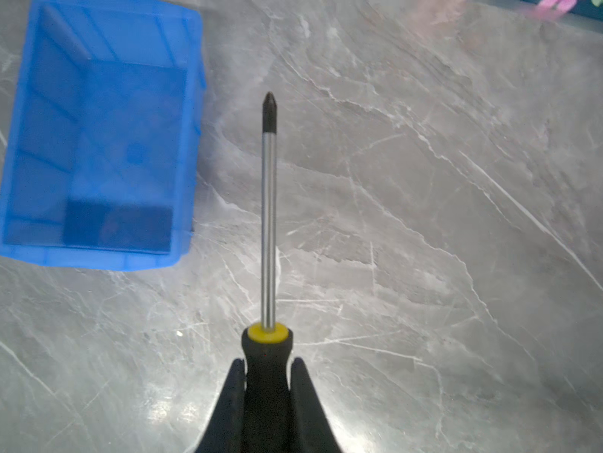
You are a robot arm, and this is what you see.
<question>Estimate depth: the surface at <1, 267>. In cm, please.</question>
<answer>20.0 centimeters</answer>
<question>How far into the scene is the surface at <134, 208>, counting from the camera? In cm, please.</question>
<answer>22.6 centimeters</answer>
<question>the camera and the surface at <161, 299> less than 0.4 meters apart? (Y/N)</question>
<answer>Y</answer>
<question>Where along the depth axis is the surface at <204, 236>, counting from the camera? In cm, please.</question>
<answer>23.6 centimeters</answer>
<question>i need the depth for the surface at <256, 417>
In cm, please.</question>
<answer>6.7 centimeters</answer>
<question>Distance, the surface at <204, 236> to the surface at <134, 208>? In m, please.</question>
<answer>0.071 meters</answer>
